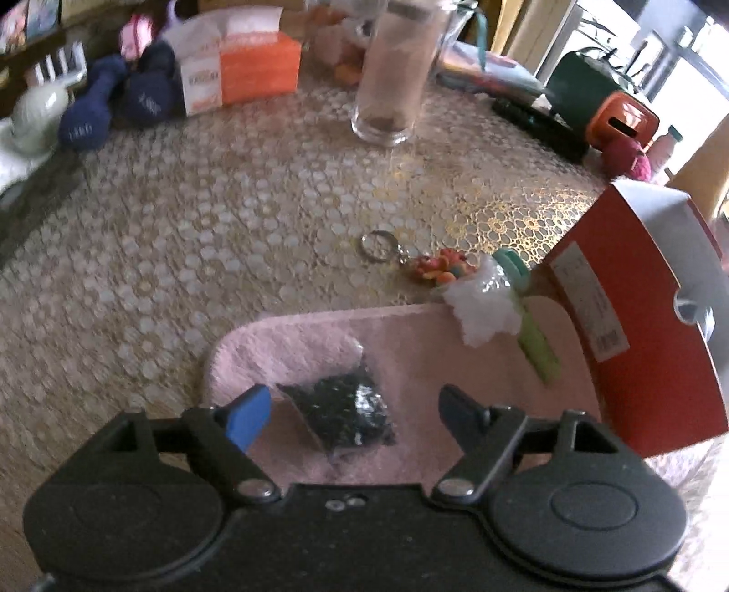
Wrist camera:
lens-to-surface at [393, 475] distance - 176 millimetres
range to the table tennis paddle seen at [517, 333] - not found
closer one (the surface at [484, 95], the surface at [446, 375]) - the surface at [446, 375]
